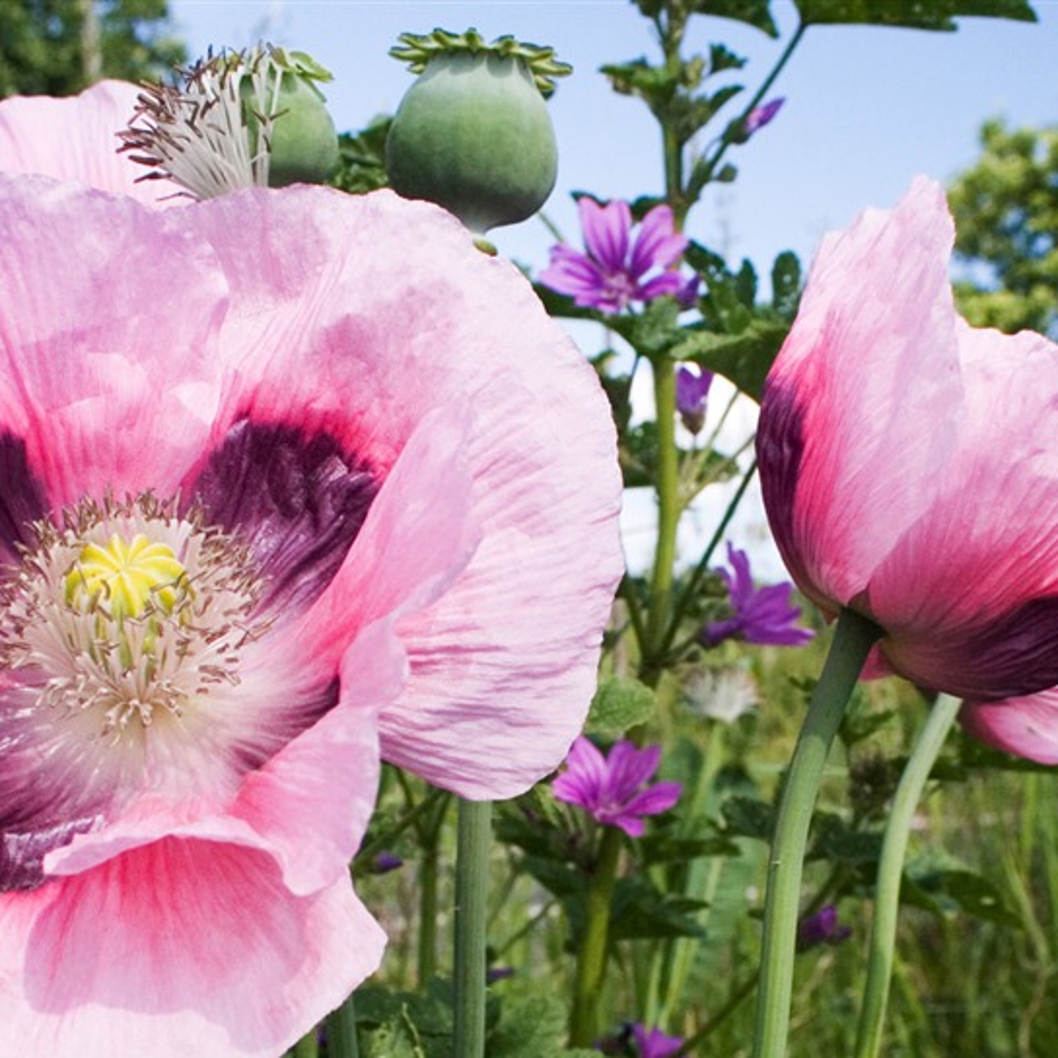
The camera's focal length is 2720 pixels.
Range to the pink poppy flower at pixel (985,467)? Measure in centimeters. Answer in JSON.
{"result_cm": 31.7}
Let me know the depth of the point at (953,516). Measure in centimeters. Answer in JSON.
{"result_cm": 31.8}
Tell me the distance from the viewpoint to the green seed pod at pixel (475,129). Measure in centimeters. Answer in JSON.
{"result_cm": 33.6}
